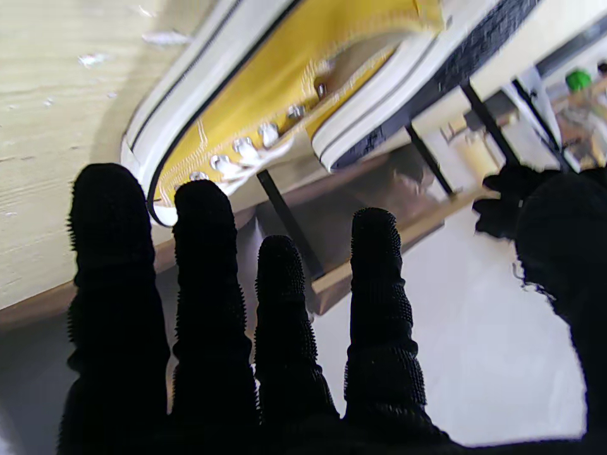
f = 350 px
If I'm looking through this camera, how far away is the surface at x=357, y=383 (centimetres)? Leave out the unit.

10.0

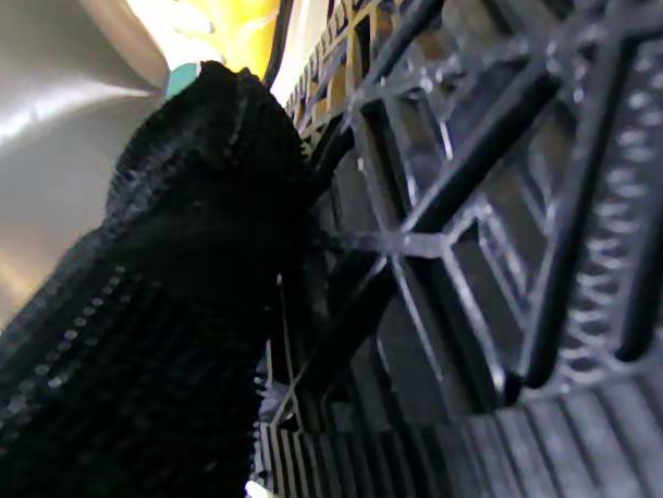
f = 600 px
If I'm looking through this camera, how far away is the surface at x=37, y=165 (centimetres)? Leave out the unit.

53.9

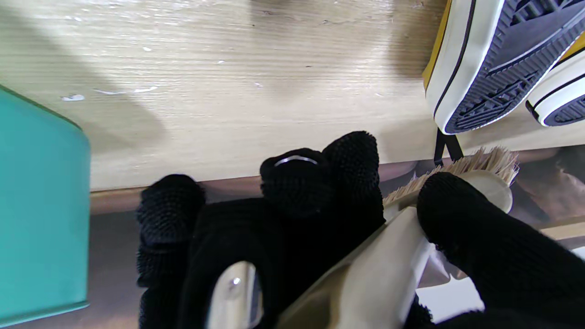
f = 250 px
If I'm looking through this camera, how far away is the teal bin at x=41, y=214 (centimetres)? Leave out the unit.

17.0

